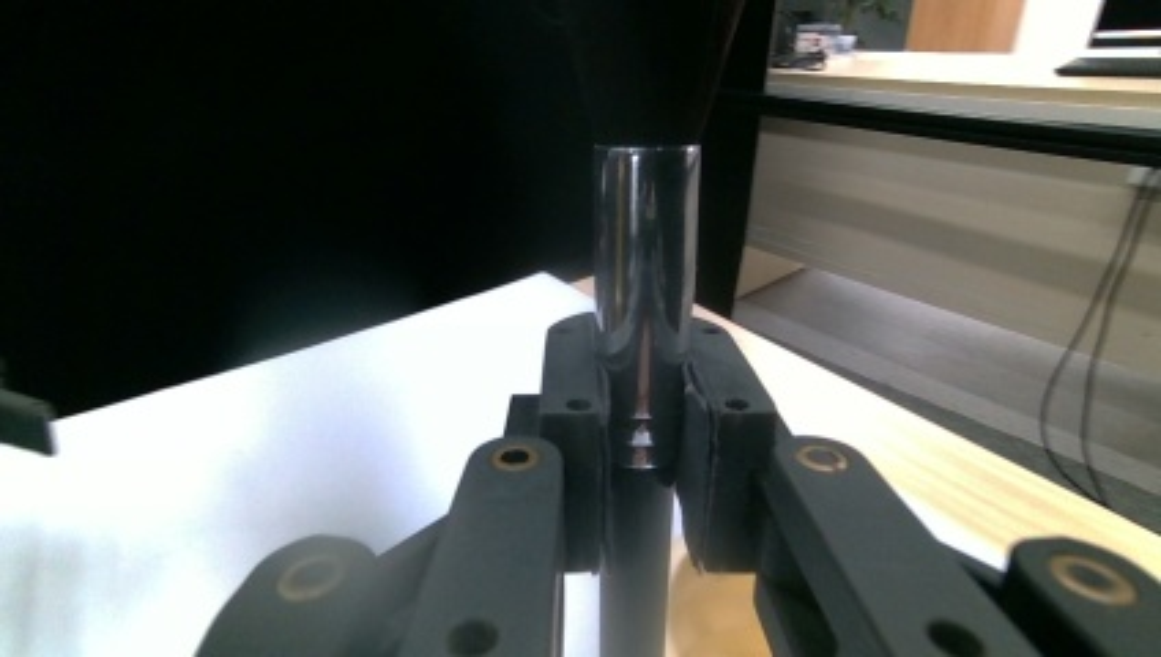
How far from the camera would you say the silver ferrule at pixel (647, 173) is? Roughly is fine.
0.08 meters.
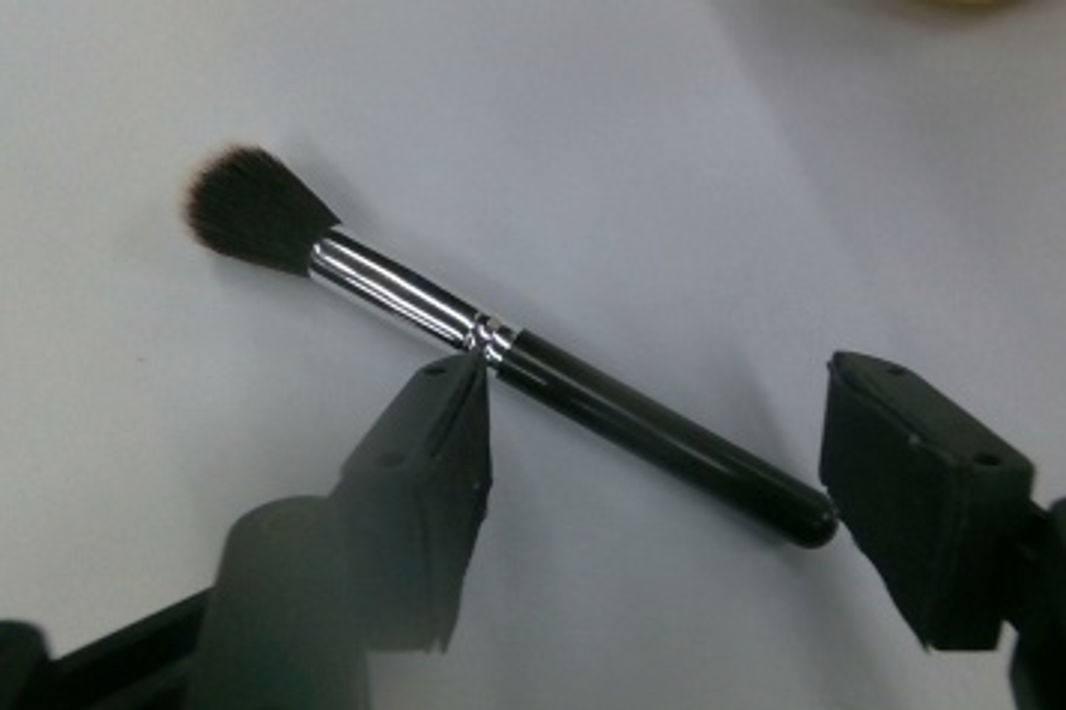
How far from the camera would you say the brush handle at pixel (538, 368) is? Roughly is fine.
0.13 meters.
